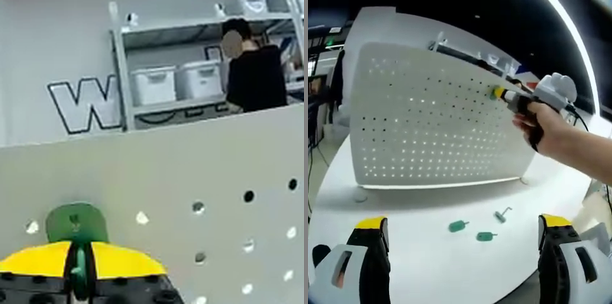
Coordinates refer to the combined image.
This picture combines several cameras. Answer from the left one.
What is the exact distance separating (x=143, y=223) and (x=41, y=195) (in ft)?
0.16

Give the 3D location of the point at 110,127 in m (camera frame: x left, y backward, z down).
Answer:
(0.349, -2.584, -0.203)

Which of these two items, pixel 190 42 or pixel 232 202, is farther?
pixel 190 42

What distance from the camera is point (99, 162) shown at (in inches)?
5.23

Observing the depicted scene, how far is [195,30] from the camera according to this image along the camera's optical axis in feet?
7.43

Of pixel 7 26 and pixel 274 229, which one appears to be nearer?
pixel 274 229

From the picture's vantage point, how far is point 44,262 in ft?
0.28

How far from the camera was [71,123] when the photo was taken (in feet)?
8.27

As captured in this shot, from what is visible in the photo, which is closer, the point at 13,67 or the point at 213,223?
the point at 213,223

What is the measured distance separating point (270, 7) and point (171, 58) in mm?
1033

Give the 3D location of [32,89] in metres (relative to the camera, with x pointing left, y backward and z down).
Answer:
(1.017, -2.444, -0.532)

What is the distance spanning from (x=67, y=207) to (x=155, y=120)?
2475 millimetres

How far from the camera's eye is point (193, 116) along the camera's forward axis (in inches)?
102.91

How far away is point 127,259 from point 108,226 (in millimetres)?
41

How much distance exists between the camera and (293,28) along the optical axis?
2.45 m

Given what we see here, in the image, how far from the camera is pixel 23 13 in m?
2.41

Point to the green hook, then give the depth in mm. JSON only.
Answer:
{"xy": [75, 222], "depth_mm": 125}

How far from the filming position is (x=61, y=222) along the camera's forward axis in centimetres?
12.5
